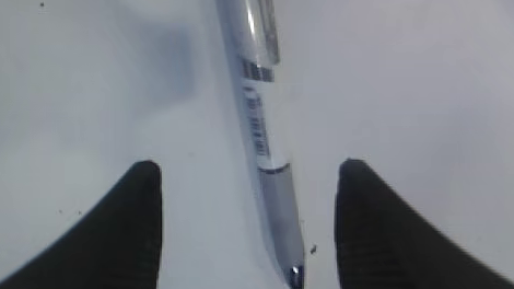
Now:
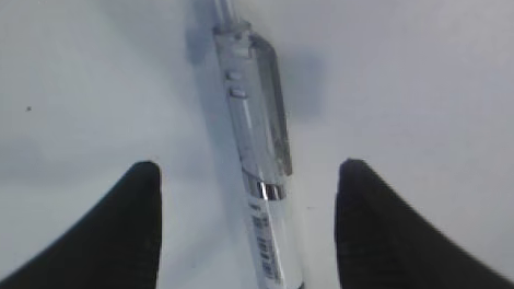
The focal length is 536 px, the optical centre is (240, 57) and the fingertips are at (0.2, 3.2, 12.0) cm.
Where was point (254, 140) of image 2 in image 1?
[248, 25]
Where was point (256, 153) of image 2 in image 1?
[250, 37]
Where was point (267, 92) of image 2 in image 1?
out of view
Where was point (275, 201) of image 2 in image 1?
[266, 83]
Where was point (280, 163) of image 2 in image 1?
[270, 54]
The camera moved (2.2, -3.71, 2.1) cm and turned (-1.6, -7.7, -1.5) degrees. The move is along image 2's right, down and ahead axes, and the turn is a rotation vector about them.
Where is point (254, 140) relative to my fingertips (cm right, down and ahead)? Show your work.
In image 1: (248, 25)
Lens distortion: small
Without the rotation = (248, 25) rotated by (1.6, 7.7, 1.5) degrees = (322, 11)
Disparity in y = 11 - 140 = -129 px
Pixels from centre = 11 - 57 = -46 px
Depth = (focal length * move down - pixels from centre * move ahead) / disparity = (536 * (-3.71) - (-46) * 2.1) / (-129) = (-1988.56 - (-96.6)) / (-129) = -1891.96 / (-129) = 14.7 cm
Right of the camera = (x - centre x) * depth / focal length = (254 - 240) * 14.7 / 536 = 0.4 cm
Down from the camera = (y - centre y) * depth / focal length = (140 - 57) * 14.7 / 536 = 2.3 cm
Offset = (right, down, depth) - fingertips = (0.4, 2.3, 14.7) - (0.2, 3.2, 12.0) = (0.2, -0.9, 2.7) cm
Between the fingers? no
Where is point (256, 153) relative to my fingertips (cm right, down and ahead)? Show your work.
In image 1: (250, 37)
Lens distortion: small
Without the rotation = (250, 37) rotated by (1.6, 7.7, 1.5) degrees = (323, 23)
Disparity in y = 23 - 153 = -130 px
Pixels from centre = 23 - 57 = -34 px
Depth = (focal length * move down - pixels from centre * move ahead) / disparity = (536 * (-3.71) - (-34) * 2.1) / (-130) = (-1988.56 - (-71.4)) / (-130) = -1917.16 / (-130) = 14.7 cm
Right of the camera = (x - centre x) * depth / focal length = (256 - 240) * 14.7 / 536 = 0.4 cm
Down from the camera = (y - centre y) * depth / focal length = (153 - 57) * 14.7 / 536 = 2.6 cm
Offset = (right, down, depth) - fingertips = (0.4, 2.6, 14.7) - (0.2, 3.2, 12.0) = (0.2, -0.6, 2.7) cm
Between the fingers? no
